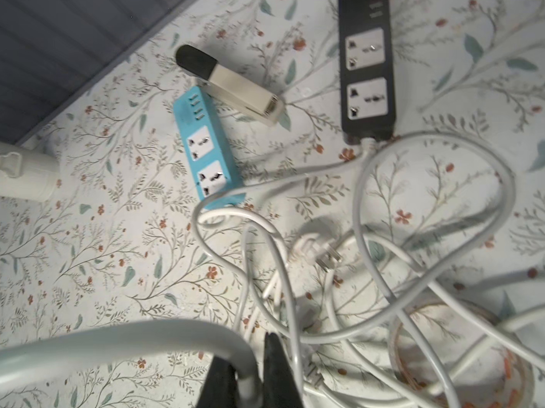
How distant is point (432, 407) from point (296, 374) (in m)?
0.102

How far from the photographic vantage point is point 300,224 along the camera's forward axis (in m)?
0.295

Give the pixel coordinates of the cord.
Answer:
(95,342)

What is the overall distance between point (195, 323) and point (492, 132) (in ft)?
0.964

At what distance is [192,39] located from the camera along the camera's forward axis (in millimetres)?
392

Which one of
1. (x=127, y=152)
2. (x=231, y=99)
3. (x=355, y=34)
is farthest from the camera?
(x=127, y=152)

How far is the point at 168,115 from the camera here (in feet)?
1.280

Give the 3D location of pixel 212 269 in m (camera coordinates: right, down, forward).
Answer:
(-0.079, 0.078, 0.328)

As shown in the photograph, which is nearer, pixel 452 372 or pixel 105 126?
pixel 452 372

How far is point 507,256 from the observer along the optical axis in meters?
0.230

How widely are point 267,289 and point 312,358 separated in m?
0.078

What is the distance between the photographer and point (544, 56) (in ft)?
0.784

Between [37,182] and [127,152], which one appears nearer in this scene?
[127,152]

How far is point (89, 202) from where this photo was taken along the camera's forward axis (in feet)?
1.415

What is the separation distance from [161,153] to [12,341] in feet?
1.536

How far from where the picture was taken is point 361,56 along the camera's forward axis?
265 mm

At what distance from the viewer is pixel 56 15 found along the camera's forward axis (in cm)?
38.7

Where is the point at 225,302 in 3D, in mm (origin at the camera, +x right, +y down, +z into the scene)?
(-59, 113, 315)
